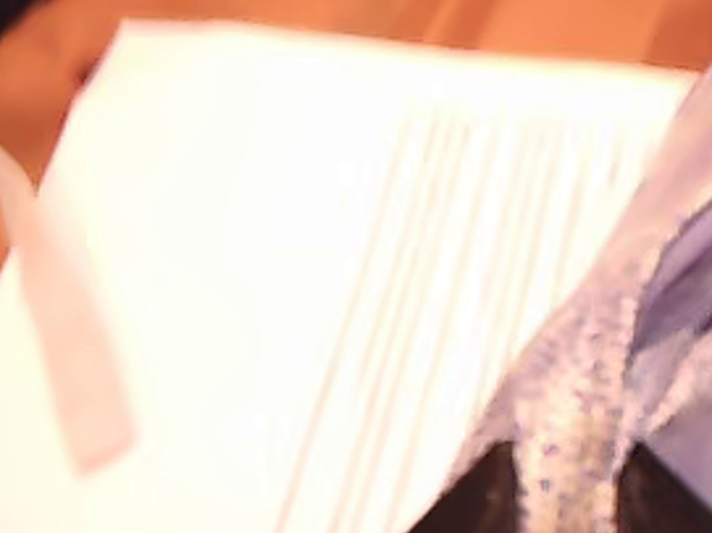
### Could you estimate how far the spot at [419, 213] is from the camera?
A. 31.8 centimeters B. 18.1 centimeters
A

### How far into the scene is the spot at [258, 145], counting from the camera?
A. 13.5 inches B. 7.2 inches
A

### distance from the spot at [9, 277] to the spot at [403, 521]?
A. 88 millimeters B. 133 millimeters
B

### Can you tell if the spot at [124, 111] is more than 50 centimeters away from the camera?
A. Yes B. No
B

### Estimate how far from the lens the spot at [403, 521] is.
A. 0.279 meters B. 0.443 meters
A

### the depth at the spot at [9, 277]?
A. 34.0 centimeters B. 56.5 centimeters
A

